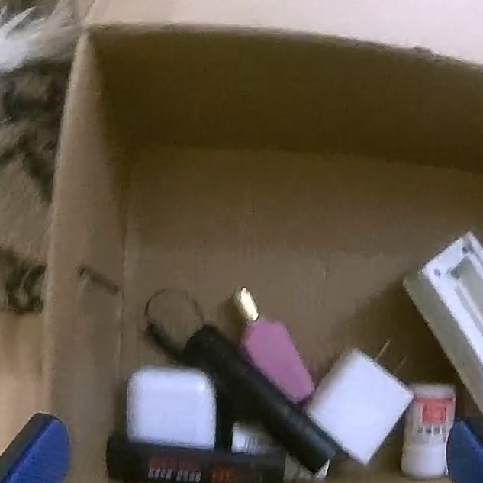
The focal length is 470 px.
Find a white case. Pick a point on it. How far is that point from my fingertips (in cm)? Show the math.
Where the fingertips would meet: pixel (258, 404), depth: about 13.1 cm
White case: pixel (172, 404), depth: about 20.9 cm
Forward = object depth - fingertip depth = 20.9 - 13.1 = 7.8 cm
Right of the fingertips: about -3.9 cm
Down from the fingertips: about 2.2 cm
Straight-line distance = sqrt(forward^2 + right^2 + down^2) = sqrt(7.8^2 + (-3.9)^2 + 2.2^2) = 9.0 cm
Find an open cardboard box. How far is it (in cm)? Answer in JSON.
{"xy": [81, 237], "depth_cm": 15.8}
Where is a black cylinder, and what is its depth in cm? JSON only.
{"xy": [264, 396], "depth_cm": 20.7}
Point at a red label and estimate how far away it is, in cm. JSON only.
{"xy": [194, 464], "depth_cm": 19.3}
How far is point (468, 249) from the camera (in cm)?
21.9
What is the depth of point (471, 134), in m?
0.213
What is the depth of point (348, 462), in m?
0.224
